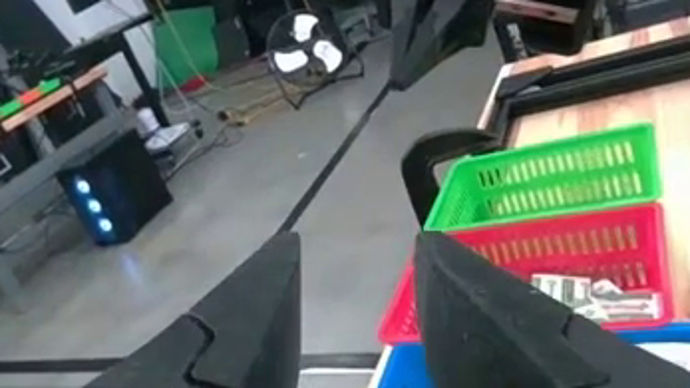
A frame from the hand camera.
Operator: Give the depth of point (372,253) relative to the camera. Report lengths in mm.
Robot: 2385 mm
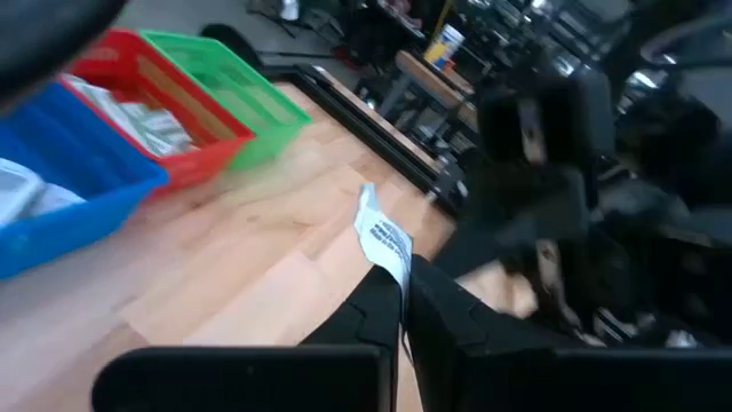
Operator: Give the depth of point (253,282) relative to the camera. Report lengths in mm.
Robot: 283 mm
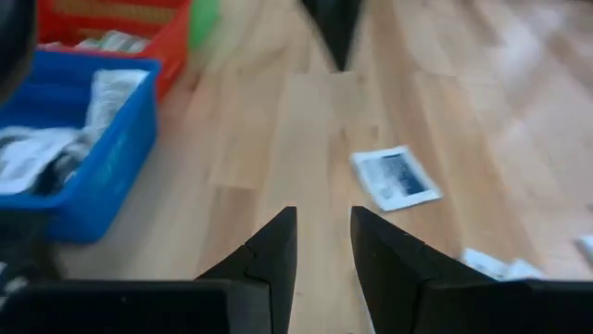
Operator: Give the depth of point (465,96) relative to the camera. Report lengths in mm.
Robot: 294 mm
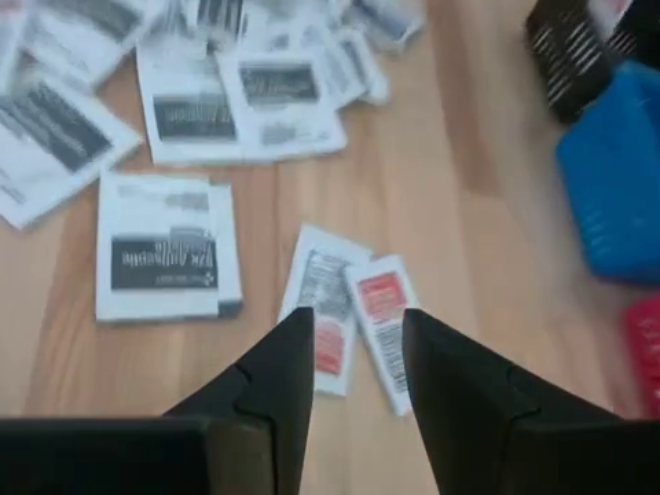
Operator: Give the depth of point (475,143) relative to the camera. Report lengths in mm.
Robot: 260 mm
